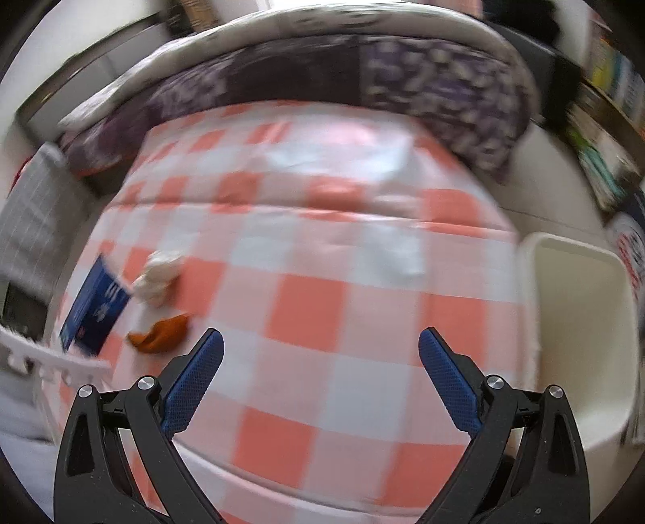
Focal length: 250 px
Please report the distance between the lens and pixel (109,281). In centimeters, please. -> Maybe 20.8 centimeters.
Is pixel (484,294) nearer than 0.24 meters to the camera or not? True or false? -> True.
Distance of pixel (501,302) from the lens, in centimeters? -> Approximately 16.4 centimeters.
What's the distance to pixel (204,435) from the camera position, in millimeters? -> I'd say 153 millimeters.
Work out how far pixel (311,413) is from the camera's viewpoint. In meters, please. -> About 0.155 meters from the camera.
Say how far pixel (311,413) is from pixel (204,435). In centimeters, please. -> About 9.6 centimeters apart.
